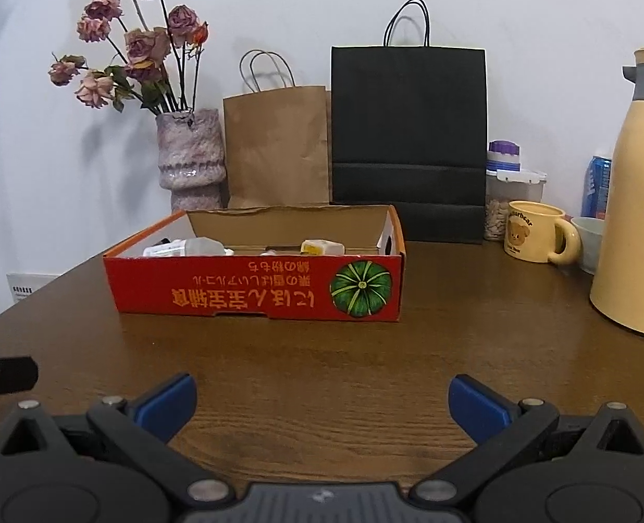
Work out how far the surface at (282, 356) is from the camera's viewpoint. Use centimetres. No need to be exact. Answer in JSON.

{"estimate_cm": 33}

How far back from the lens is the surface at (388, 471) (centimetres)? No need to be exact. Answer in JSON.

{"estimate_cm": 20}

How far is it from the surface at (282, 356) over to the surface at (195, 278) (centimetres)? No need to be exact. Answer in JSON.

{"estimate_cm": 13}

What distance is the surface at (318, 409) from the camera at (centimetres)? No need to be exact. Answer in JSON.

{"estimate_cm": 26}

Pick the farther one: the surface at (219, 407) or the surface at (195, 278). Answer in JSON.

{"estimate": "surface at (195, 278)"}

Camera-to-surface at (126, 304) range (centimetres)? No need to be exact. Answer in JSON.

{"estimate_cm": 41}

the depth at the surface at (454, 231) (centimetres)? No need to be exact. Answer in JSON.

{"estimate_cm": 61}

